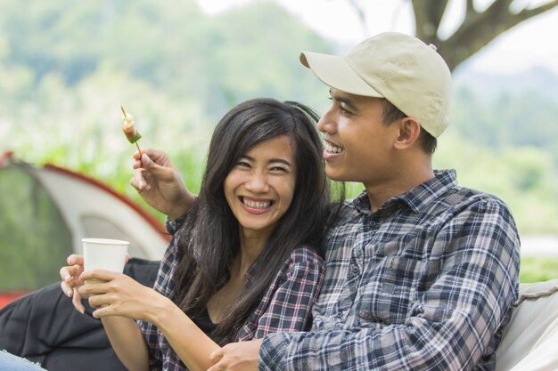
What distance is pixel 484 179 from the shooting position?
11.4 metres

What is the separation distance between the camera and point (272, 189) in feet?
7.59

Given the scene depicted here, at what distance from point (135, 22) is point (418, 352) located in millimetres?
14965

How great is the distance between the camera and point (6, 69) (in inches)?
607

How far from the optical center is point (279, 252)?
91.6 inches

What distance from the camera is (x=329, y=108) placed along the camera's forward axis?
2.19 metres

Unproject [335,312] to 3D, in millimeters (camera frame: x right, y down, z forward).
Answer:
(143, 322, 2100)

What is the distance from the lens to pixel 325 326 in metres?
2.08

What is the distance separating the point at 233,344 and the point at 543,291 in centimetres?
77

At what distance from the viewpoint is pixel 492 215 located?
1.91m

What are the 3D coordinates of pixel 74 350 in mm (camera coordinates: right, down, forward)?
(-653, 529, 2652)

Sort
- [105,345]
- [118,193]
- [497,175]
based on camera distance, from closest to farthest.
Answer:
[105,345] < [118,193] < [497,175]

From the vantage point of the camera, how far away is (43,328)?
269 cm

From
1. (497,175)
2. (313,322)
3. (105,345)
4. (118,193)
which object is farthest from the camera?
(497,175)

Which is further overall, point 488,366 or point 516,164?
point 516,164

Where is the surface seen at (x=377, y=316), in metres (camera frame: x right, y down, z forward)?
(0.23, 0.31, 1.98)

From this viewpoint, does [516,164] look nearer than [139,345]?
No

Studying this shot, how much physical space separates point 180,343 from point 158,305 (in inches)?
4.2

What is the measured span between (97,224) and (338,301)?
106 inches

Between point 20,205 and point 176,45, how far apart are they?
36.7 feet

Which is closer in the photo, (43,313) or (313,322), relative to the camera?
(313,322)

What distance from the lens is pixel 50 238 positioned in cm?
482

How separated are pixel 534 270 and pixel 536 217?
5.36 m
